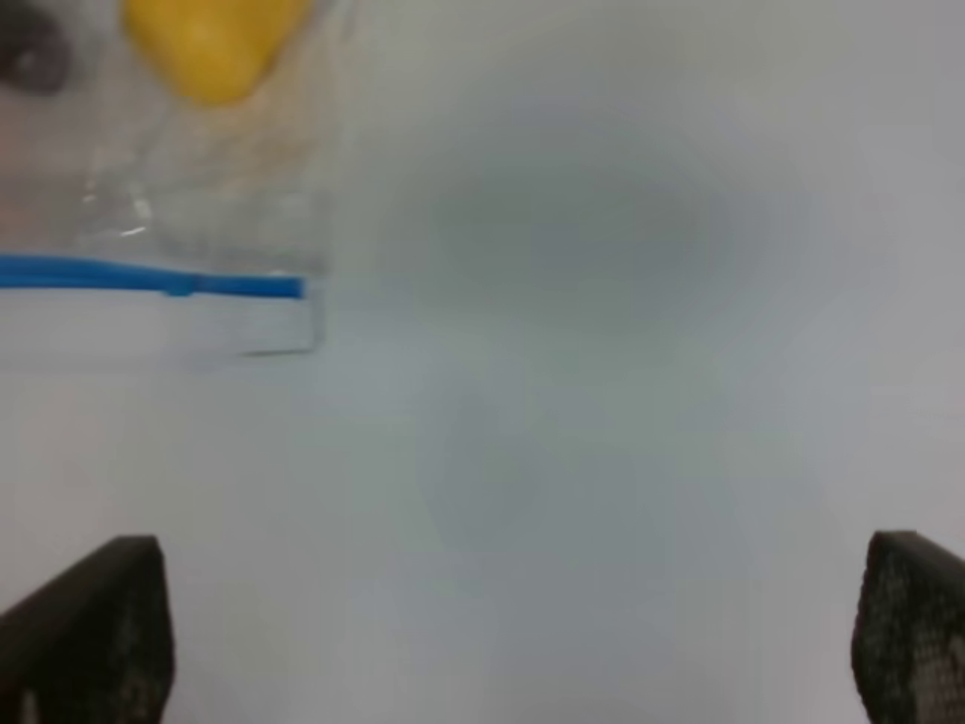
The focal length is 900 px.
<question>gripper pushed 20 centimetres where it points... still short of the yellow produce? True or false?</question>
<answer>true</answer>
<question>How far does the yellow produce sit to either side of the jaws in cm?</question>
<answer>left 13.2 centimetres</answer>
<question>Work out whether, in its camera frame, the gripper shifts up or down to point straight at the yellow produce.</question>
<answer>up</answer>
